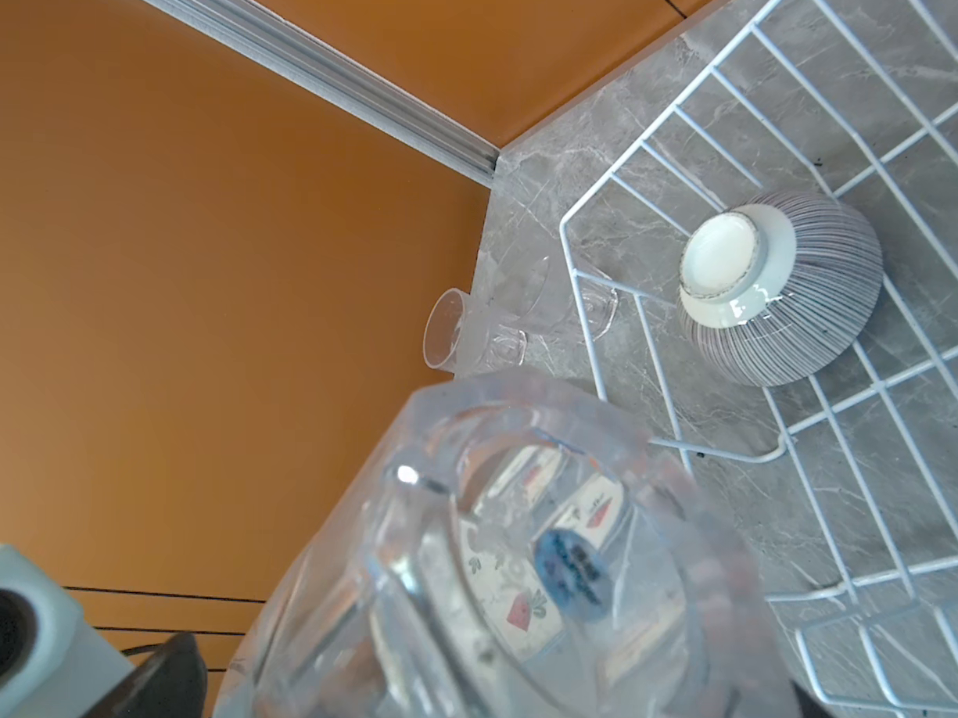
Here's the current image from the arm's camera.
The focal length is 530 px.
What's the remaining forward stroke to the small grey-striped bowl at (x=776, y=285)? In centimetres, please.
Still 20.1 cm.
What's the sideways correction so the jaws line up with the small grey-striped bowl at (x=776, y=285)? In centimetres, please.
Looks like 17.4 cm to the right.
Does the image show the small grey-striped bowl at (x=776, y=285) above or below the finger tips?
In the image, the small grey-striped bowl at (x=776, y=285) is above the finger tips.
